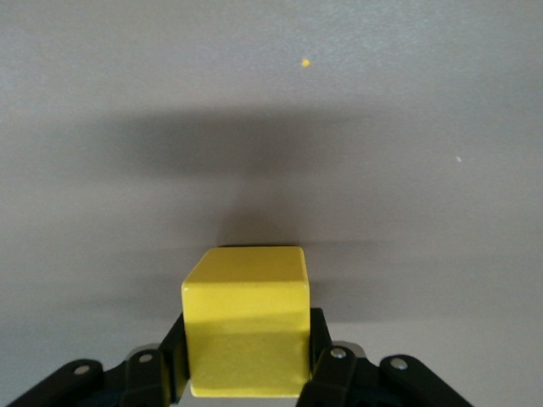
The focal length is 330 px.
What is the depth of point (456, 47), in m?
0.138
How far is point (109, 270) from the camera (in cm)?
18.6
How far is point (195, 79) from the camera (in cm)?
14.9
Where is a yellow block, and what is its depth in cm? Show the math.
Location: (246, 294)
Opposite edges: (184, 321), (309, 321)
Size in the image = 309 - 184 = 125 px
Real size ≈ 4.9 cm
Distance from the camera = focal length · real size / size in the image = 330 · 4.9 / 125 = 12.9 cm
